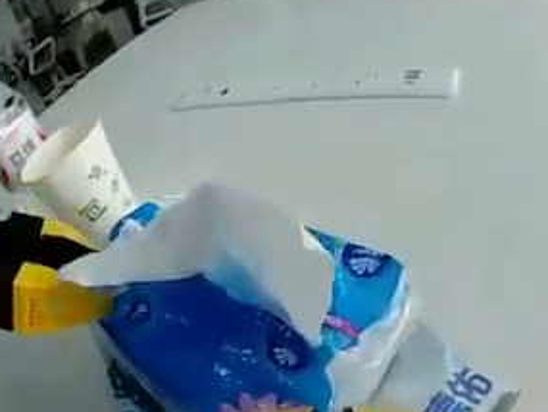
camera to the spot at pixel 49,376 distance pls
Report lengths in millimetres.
About 229 millimetres

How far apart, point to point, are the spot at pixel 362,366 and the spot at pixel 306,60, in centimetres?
About 38 centimetres

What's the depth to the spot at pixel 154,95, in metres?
About 0.52 metres

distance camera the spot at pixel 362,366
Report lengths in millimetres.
About 133 millimetres

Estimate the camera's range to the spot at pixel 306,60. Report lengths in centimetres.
About 45 centimetres

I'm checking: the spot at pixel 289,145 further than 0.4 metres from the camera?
No

